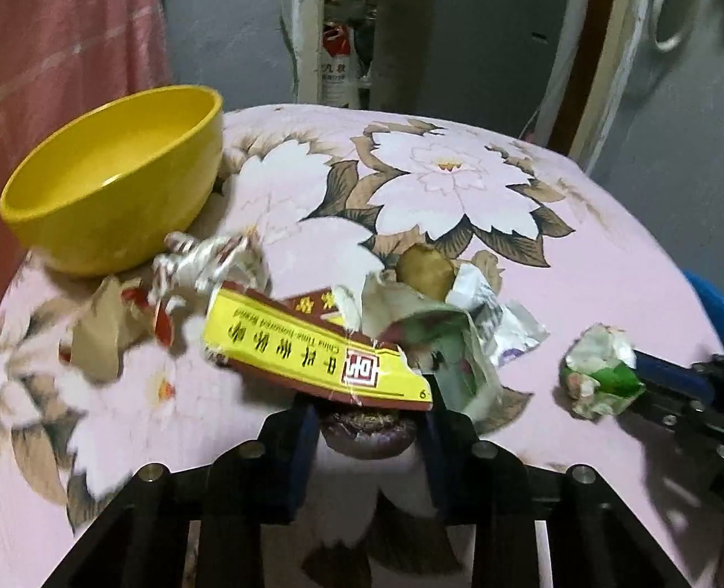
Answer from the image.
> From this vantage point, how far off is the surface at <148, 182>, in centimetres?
approx. 11.1 centimetres
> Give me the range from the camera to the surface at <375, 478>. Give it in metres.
approx. 0.099 metres
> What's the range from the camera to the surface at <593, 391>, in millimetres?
approx. 109 millimetres
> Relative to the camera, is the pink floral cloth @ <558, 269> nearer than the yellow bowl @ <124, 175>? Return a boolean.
false
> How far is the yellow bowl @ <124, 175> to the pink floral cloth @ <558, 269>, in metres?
approx. 0.205 metres
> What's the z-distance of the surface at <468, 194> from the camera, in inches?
approx. 7.1 inches
